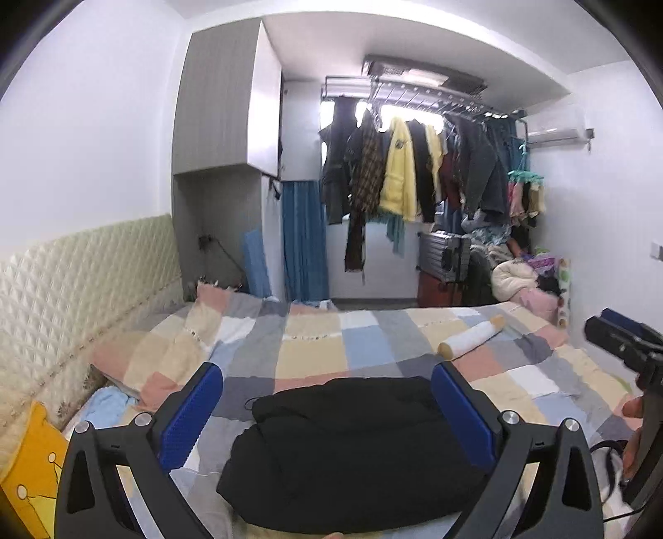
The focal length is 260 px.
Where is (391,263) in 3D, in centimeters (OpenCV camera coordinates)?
(64.9, -26.6, 260.8)

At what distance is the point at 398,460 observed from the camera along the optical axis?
0.32 meters

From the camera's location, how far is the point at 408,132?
4.293 ft

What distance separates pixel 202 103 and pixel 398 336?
5.189 feet

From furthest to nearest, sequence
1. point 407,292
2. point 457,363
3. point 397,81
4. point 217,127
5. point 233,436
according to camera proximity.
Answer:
1. point 407,292
2. point 397,81
3. point 217,127
4. point 457,363
5. point 233,436

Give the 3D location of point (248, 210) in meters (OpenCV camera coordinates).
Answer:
(-0.538, -0.514, 1.575)

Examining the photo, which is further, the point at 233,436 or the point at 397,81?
the point at 397,81

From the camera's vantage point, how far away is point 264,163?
4.926 feet

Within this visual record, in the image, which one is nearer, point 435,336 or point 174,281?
point 435,336

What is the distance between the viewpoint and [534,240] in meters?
1.79

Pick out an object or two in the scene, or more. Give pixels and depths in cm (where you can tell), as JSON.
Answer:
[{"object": "checked bedspread", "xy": [315, 352], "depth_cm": 89.4}, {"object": "suitcase", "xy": [443, 256], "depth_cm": 204.7}, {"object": "black garment", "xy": [352, 451], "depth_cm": 34.2}, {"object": "white roll", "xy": [473, 342], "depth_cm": 82.3}, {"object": "padded headboard", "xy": [75, 290]}]

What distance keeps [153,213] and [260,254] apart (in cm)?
70.2

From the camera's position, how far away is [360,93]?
1.73 m

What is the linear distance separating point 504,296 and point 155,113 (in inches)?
107.37

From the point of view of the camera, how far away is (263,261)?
5.113 ft

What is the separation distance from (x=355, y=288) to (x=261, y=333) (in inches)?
70.30

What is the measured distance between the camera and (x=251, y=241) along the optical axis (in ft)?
4.35

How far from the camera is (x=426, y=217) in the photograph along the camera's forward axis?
142.1cm
